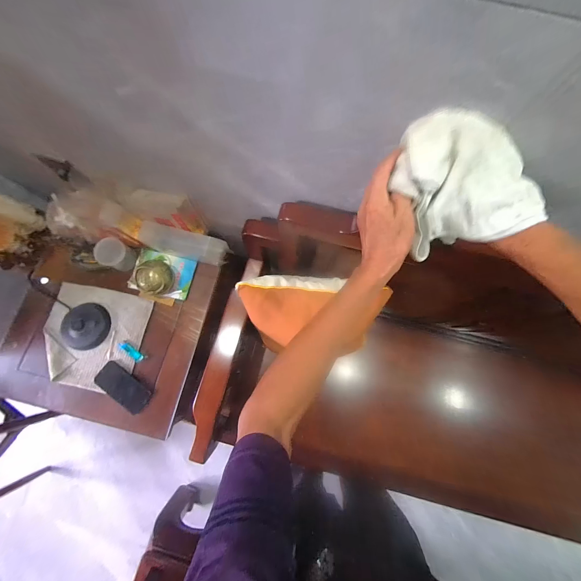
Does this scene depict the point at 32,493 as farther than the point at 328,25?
Yes

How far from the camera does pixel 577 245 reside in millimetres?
273

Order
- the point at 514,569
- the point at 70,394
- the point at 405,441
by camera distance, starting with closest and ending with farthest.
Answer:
1. the point at 70,394
2. the point at 514,569
3. the point at 405,441

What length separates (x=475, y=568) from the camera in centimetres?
107.9

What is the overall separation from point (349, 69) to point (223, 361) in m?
0.666

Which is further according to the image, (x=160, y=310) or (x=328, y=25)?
(x=160, y=310)

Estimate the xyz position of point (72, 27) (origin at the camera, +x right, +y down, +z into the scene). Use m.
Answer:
(-0.246, -0.297, 0.281)

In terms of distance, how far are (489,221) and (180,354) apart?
79.1cm

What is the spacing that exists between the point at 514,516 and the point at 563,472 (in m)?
0.308

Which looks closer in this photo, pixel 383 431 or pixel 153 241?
pixel 153 241

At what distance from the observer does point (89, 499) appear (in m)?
1.202

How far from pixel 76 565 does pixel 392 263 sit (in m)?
2.006

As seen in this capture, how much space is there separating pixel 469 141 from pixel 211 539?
45.2 centimetres

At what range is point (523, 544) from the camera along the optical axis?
40.93 inches

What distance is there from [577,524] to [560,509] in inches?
2.02

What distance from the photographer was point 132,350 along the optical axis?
0.724 meters

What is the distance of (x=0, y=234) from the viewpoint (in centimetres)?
71.3

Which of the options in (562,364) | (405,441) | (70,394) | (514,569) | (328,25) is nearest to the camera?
(328,25)

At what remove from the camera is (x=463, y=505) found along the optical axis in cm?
122.7

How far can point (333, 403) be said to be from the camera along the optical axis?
1.638 metres

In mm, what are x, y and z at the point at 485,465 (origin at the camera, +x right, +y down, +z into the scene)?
(934, 839, 1191)

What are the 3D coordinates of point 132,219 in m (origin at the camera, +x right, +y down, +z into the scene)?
(-0.432, -0.195, 0.678)

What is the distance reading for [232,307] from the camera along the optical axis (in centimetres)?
71.0
